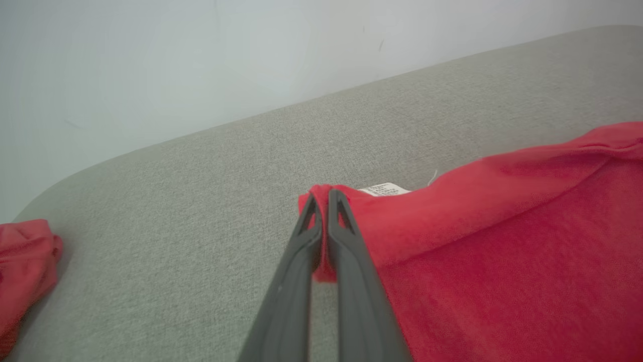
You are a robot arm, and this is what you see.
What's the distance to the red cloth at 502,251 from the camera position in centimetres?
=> Around 13.8 cm.
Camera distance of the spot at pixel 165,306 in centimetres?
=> About 14.8 cm.
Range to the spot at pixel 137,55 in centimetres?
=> The spot at pixel 137,55 sits about 36.7 cm away.
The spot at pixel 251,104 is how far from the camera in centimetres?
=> 46.3 cm from the camera.
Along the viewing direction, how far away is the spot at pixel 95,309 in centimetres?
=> It's about 15.4 cm away.
